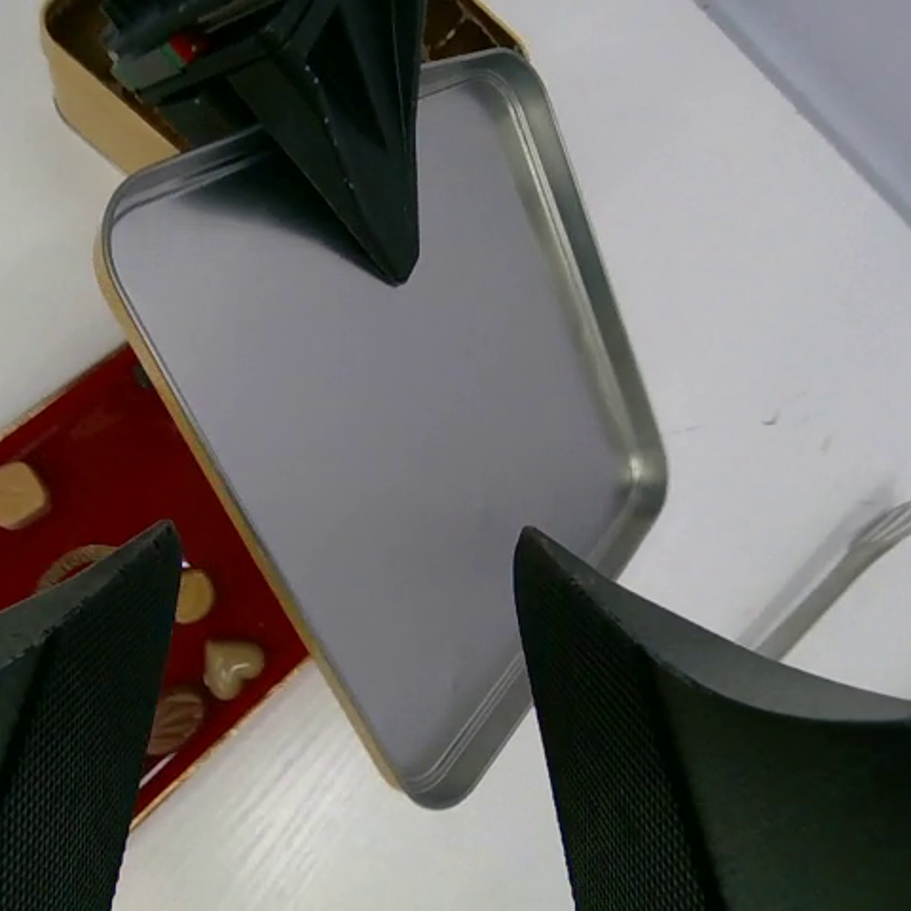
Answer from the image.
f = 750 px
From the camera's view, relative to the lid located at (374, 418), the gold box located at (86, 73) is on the left.
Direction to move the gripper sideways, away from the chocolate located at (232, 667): right.
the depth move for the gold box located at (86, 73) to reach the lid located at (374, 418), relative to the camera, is closer
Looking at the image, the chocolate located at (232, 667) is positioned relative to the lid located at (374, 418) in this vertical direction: down.
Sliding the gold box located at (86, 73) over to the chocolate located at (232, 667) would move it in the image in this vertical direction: down.
